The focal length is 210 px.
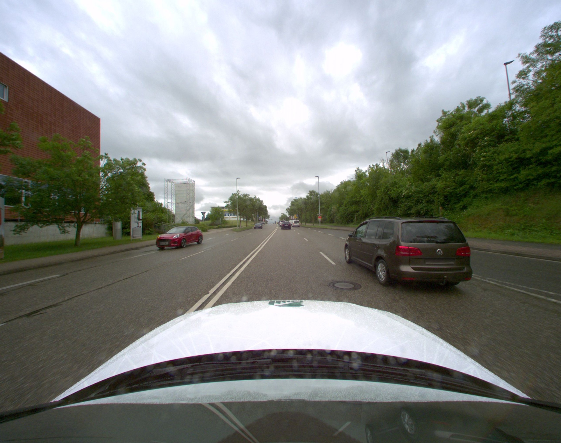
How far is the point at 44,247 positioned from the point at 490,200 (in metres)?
30.4

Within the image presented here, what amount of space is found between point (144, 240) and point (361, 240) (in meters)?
21.1

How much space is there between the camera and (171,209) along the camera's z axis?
129ft

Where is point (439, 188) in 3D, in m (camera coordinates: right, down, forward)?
(12.89, -2.65, 17.04)

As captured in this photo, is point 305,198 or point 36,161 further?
point 305,198

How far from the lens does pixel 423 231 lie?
4.66 m

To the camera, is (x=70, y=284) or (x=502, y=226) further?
(x=502, y=226)

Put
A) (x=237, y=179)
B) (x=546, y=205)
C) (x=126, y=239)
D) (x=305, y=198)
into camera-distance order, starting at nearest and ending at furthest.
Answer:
(x=546, y=205) → (x=126, y=239) → (x=237, y=179) → (x=305, y=198)

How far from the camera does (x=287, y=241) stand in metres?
15.3

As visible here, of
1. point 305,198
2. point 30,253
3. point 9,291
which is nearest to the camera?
point 9,291

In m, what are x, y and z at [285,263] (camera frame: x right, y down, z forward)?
(0.18, 1.47, 7.57)

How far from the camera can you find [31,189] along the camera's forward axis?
12.9 metres

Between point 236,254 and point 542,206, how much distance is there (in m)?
15.8

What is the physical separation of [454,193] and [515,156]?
16.9 feet

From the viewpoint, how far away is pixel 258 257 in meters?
9.11

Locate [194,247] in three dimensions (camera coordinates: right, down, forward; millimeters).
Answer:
(-5892, 1752, 14671)

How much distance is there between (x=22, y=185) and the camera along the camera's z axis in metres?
12.8

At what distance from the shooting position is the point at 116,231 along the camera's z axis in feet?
74.9

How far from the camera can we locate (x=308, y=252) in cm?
991

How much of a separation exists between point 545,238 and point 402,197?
490 inches

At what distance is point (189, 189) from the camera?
139 feet

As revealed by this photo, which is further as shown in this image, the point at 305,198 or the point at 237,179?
the point at 305,198

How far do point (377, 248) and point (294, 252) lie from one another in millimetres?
5459
